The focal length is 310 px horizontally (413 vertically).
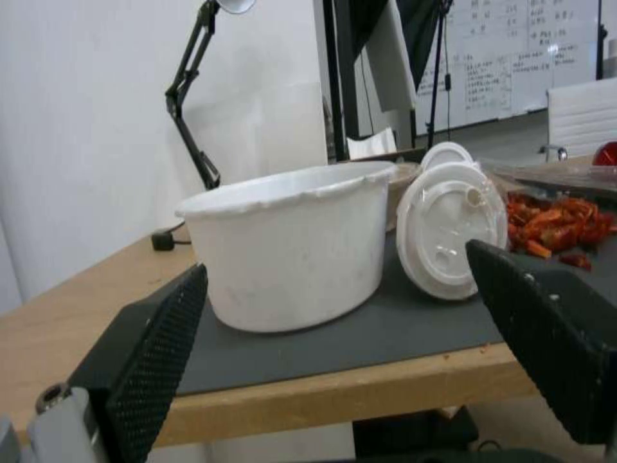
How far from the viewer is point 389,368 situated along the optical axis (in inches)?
8.21

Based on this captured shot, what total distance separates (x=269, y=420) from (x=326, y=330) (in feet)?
0.235

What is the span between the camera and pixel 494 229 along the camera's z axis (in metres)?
0.249

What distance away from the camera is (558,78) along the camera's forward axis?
2499 millimetres

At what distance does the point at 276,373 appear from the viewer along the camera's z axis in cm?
21.9

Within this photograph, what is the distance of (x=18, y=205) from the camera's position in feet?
2.782

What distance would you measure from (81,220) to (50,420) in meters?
0.987

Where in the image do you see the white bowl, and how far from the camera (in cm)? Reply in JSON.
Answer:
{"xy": [289, 250], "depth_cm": 24.3}

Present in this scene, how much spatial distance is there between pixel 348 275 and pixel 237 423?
12.0cm

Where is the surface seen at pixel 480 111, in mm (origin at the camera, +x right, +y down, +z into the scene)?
(1391, -765, 2538)

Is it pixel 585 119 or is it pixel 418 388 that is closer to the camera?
pixel 418 388

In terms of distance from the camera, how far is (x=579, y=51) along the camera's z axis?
246.5 cm

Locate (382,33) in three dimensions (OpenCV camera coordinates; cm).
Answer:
(30.5, -63.7, 130.0)

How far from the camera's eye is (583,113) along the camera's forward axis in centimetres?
195.7

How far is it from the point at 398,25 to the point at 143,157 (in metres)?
0.980

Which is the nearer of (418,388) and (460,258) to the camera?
(418,388)

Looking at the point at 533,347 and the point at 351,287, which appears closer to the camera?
the point at 533,347

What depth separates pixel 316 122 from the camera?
2.515 ft
